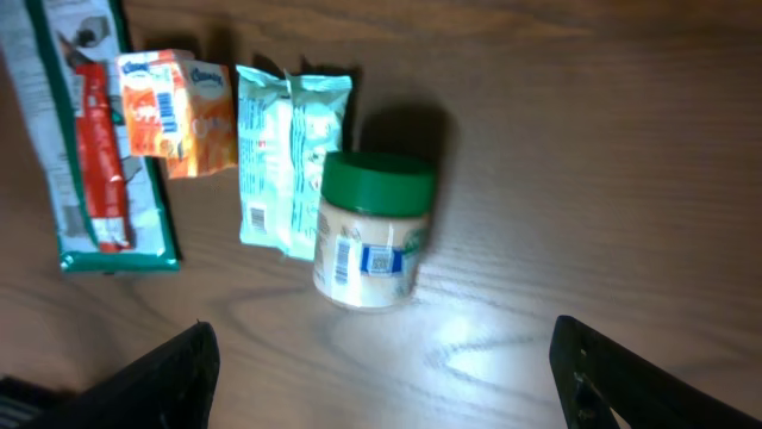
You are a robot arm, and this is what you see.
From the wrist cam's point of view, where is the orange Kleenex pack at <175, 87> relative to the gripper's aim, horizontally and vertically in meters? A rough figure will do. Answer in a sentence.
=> Adjust 0.13 m left and 0.04 m up.
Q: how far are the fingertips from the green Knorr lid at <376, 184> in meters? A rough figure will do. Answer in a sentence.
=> The green Knorr lid at <376, 184> is 0.12 m away.
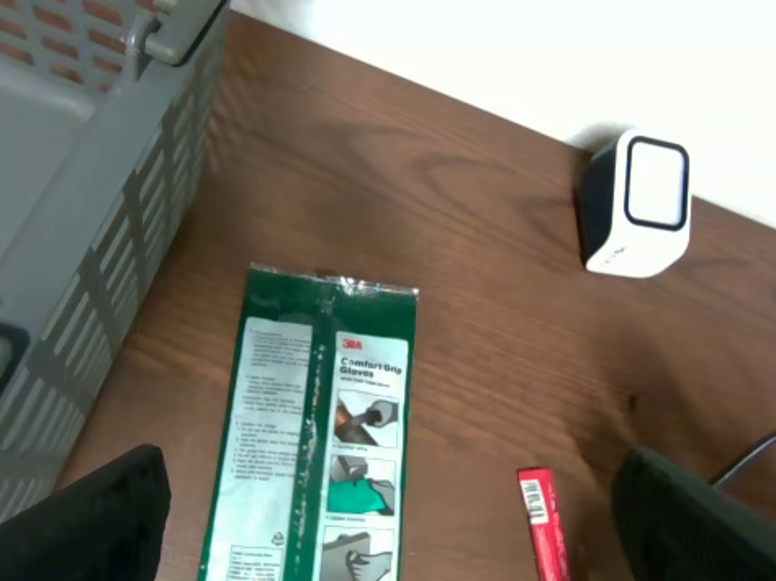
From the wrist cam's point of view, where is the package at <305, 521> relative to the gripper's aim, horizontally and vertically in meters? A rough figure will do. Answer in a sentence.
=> Adjust 0.06 m left and 0.24 m down.
